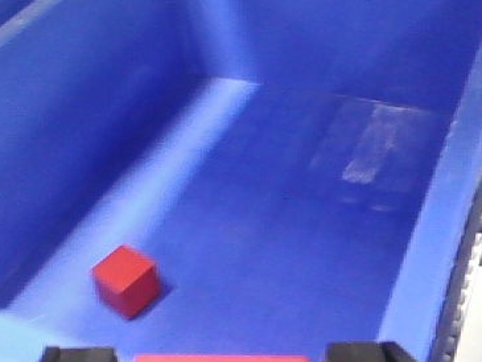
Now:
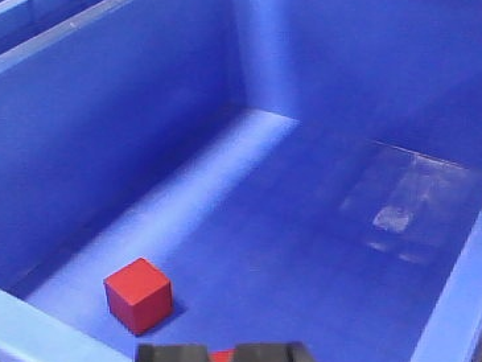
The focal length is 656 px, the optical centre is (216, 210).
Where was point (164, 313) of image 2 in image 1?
[152, 295]
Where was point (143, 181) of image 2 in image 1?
[113, 166]
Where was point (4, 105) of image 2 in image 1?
out of view
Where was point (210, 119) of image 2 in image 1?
[172, 94]
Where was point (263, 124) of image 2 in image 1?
[225, 92]
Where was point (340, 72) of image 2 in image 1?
[293, 31]
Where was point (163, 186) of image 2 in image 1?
[134, 169]
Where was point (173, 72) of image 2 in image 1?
[128, 53]
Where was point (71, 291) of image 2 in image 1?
[58, 286]
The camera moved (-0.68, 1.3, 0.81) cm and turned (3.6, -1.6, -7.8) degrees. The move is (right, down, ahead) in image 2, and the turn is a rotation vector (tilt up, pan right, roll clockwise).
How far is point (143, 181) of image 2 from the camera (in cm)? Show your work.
Same point in image 1: (113, 166)
Lens distortion: small
Corrected for the turn = (113, 166) rotated by (-3.6, 1.6, 7.8) degrees = (136, 195)
Shift in y = 195 - 181 = 14 px
Pixels from centre = 195 - 210 = -15 px
Depth = (focal length · move down - pixels from centre · move ahead) / shift = (656 · 1.3 - (-15) · 0.81) / 14 = (852.8 - (-12.15)) / 14 = 864.95 / 14 = 61.8 cm
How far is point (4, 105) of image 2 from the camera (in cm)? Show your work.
Same point in image 1: out of view, so can't triangulate
Depth by eye ≈ 46.1 cm
